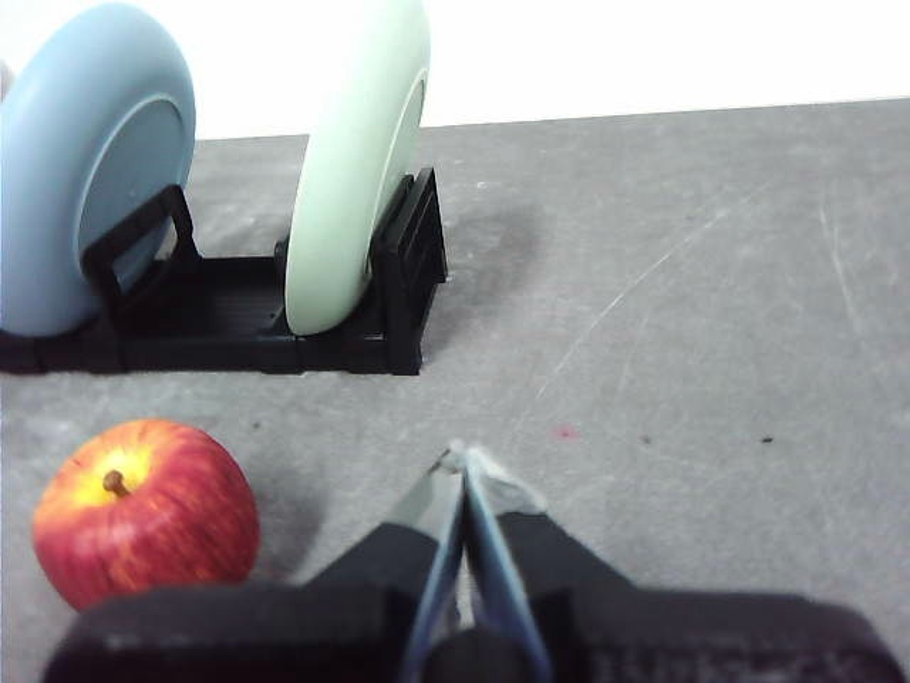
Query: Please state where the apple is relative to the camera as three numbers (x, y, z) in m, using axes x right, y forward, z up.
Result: -0.103, 0.209, -0.054
